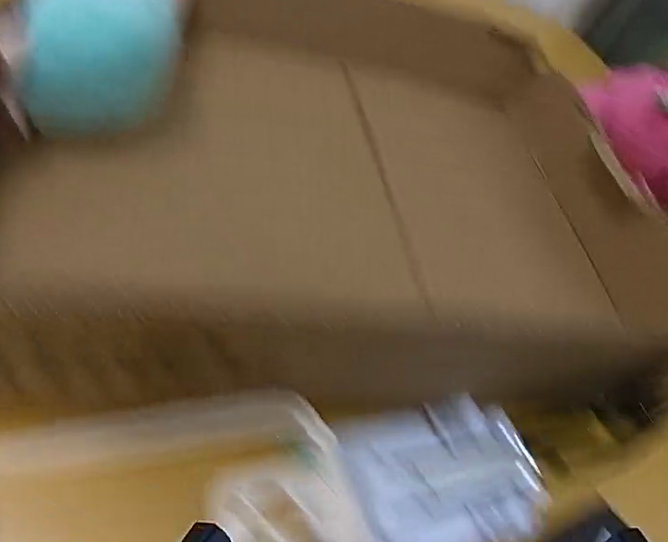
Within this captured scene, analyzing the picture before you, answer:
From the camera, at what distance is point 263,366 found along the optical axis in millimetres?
196

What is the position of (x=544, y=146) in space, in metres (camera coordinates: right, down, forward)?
(0.168, -0.107, 0.437)

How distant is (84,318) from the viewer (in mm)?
154

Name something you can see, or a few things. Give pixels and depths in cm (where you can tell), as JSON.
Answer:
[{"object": "cardboard box", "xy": [262, 252], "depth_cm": 29.4}, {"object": "clear case", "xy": [115, 502]}]

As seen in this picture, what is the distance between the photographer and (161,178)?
11.98 inches

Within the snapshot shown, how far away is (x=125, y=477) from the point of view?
0.195 metres

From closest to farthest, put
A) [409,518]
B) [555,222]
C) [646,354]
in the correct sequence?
[409,518] → [646,354] → [555,222]

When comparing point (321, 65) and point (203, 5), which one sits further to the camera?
point (321, 65)

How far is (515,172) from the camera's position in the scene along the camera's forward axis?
1.467ft

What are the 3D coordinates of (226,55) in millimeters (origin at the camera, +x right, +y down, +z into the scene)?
(-86, -170, 418)

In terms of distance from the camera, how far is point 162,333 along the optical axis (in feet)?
0.550

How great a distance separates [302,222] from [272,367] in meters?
0.135

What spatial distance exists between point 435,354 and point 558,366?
0.067 meters

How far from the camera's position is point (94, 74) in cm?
25.2

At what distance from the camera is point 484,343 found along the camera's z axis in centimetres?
20.4

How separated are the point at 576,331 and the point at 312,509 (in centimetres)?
12.5

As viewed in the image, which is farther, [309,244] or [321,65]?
[321,65]

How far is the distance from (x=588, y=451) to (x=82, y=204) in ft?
0.998
